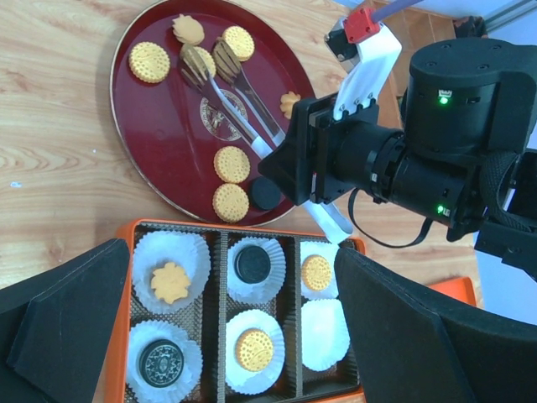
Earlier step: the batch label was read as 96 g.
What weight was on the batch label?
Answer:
96 g
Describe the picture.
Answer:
A black robot arm holds tongs over a dark red tray of cookies on a wooden surface, beside a sectioned box with cookies in paper liners.
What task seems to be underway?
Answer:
A robot seems to be using tongs to move cookies between a round tray and a sectioned box.
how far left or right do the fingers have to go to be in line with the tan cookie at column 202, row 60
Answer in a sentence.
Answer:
The TCP must translate sideways to align with the tan cookie at column 202, row 60, by 1.5 inches to the left.
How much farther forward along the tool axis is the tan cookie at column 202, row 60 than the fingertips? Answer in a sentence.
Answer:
Moving straight along its axis, the tool tip reaches the level of the tan cookie at column 202, row 60 after 12.7 inches.
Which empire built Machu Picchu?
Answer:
The Inca Empire
